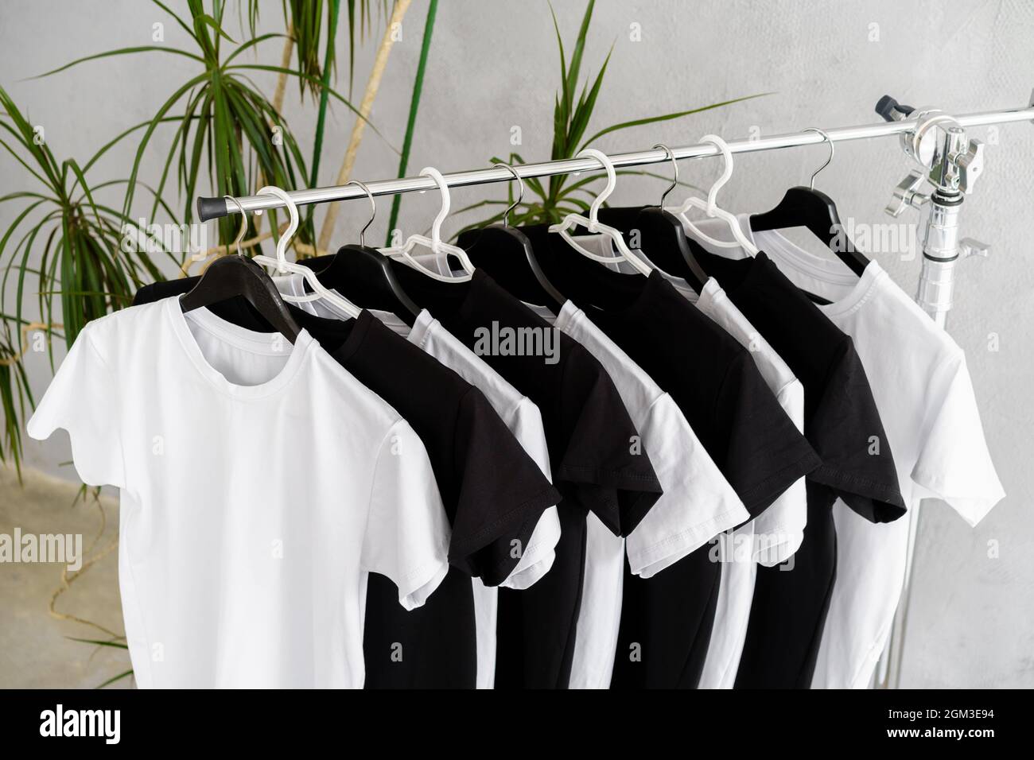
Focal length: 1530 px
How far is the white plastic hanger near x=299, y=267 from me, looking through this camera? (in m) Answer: About 1.94 m.
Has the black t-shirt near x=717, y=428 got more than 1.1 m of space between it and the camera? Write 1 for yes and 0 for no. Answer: 1
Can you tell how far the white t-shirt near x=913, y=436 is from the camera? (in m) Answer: About 2.01 m.
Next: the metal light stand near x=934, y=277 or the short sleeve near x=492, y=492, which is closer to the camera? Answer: The short sleeve.
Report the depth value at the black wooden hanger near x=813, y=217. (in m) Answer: About 2.07 m.
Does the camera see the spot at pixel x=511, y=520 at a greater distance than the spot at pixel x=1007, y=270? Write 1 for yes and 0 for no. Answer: 0
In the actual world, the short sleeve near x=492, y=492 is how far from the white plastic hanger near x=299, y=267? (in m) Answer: About 0.40 m.
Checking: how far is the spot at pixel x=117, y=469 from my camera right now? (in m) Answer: About 1.99 m.
